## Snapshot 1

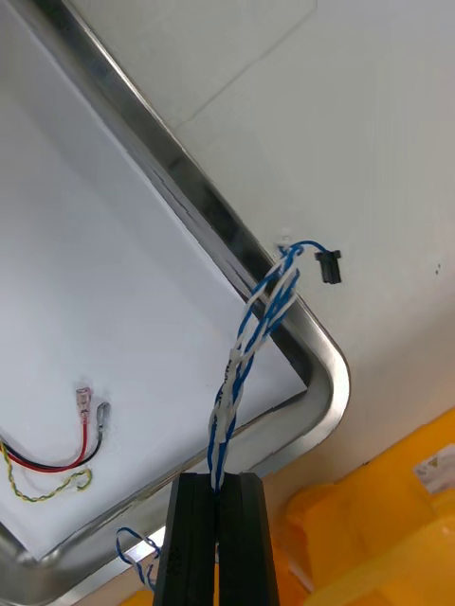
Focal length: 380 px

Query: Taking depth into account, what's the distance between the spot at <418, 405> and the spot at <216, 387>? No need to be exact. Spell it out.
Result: Twelve centimetres
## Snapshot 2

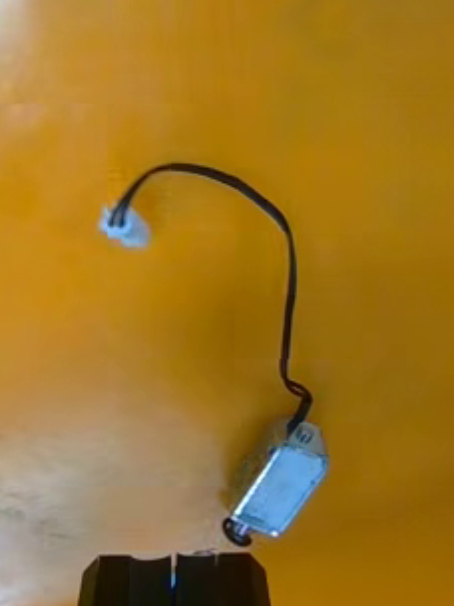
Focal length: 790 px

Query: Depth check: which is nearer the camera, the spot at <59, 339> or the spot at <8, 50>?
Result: The spot at <8, 50>
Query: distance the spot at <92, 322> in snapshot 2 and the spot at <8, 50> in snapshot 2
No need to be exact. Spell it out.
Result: Five centimetres
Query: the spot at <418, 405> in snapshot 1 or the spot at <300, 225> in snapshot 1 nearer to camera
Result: The spot at <300, 225> in snapshot 1
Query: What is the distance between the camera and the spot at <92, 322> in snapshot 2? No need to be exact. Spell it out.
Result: Fifteen centimetres
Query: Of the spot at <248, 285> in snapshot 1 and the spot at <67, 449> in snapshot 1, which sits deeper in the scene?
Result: The spot at <67, 449> in snapshot 1
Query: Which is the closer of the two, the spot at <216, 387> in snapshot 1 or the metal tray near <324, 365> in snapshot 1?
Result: The metal tray near <324, 365> in snapshot 1
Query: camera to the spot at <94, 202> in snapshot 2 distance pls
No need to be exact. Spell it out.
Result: Fourteen centimetres
